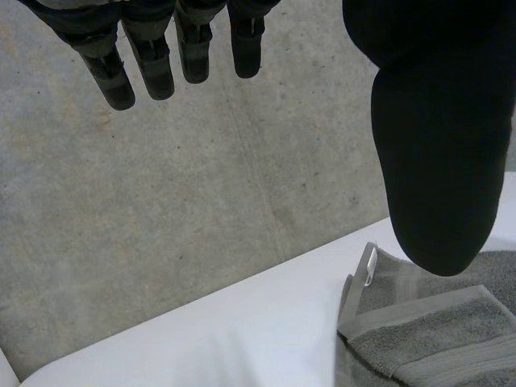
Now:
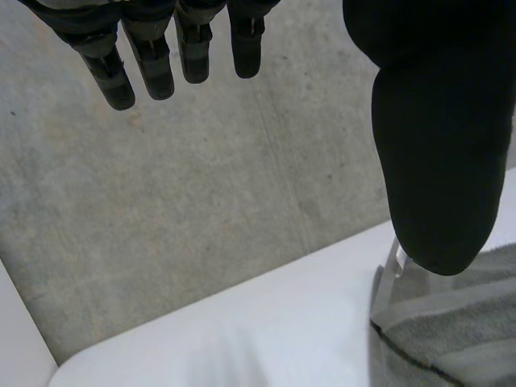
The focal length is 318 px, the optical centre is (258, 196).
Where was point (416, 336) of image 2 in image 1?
[379, 346]
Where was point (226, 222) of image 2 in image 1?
[200, 231]
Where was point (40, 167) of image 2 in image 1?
[4, 173]
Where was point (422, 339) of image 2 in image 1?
[384, 349]
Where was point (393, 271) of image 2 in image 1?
[362, 280]
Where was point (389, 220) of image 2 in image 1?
[363, 227]
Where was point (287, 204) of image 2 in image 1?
[261, 212]
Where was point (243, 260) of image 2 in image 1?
[217, 268]
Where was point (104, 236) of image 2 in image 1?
[72, 245]
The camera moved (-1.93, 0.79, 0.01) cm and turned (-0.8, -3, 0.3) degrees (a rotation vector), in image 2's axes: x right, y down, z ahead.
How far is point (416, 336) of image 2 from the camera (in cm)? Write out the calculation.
Match in image 1: (379, 346)
Lens distortion: small
With the camera's turn undone = (379, 346) rotated by (0.8, 3, -0.3) degrees = (398, 343)
Disparity in x = 398 - 416 = -18 px
Pixels from centre = 398 - 258 = 140 px
Depth = (focal length · move right - pixels from centre · move ahead) / disparity = (318 · (-1.93) - 140 · 0.01) / (-18) = (-613.74 - 1.4) / (-18) = -615.14 / (-18) = 34.2 cm
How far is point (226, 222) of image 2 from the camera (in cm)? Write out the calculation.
Match in image 1: (200, 231)
Lens distortion: small
With the camera's turn undone = (200, 231) rotated by (0.8, 3, -0.3) degrees = (217, 227)
Disparity in x = 217 - 226 = -9 px, too small to triangulate
Estimated depth ≈ 67.6 cm
